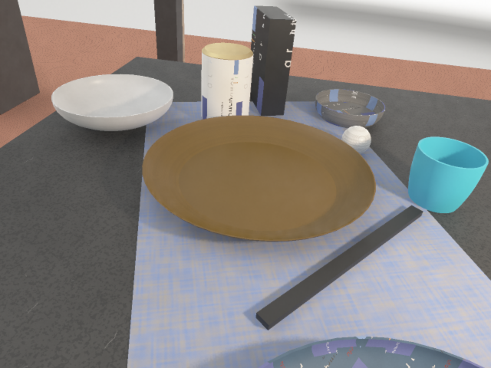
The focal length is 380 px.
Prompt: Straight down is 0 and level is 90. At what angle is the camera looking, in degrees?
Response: 56 degrees

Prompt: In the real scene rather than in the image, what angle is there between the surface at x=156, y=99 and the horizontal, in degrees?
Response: 37 degrees

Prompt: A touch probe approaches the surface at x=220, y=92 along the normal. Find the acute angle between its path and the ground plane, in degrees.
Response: 0 degrees

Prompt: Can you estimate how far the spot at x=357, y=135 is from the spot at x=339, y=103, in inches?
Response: 7.3in

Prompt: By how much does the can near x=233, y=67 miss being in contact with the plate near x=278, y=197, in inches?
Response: 0.2in

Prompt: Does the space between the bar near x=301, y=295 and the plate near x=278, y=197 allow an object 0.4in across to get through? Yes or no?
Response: yes

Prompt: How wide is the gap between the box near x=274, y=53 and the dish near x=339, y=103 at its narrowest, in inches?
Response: 2.0in

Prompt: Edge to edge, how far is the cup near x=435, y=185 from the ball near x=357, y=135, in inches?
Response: 2.9in

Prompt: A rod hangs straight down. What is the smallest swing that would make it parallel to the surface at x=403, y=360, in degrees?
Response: 51 degrees

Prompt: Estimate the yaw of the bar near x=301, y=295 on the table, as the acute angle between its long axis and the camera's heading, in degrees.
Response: 47 degrees

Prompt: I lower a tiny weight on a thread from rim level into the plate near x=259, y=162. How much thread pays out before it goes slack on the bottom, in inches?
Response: 0.9in

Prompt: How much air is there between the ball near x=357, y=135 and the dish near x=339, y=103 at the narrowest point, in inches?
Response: 2.0in

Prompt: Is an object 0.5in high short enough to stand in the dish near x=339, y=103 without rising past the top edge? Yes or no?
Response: yes

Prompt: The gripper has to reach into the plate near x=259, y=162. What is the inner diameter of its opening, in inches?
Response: 10.6in

